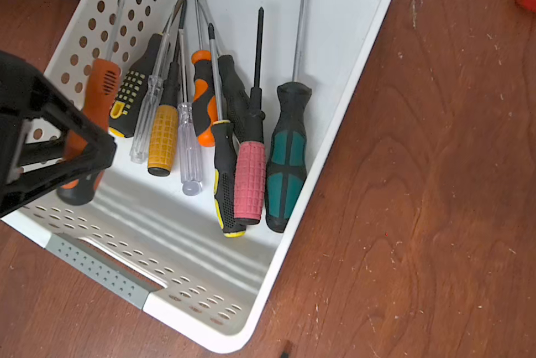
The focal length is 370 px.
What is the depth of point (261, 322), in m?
0.286
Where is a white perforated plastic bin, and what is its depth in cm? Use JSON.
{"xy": [144, 239], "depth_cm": 31.7}
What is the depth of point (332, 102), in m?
0.304
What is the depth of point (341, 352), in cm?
26.9
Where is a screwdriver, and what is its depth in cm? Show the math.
Pixel: (251, 152)
Edges: (247, 225), (260, 7)
Span in the image = √((260 - 247)² + (225 - 7)²) = 218 px
Real span ≈ 16.0 cm
Distance = focal length · real span / span in the image = 370 · 16.0 / 218 = 27.2 cm
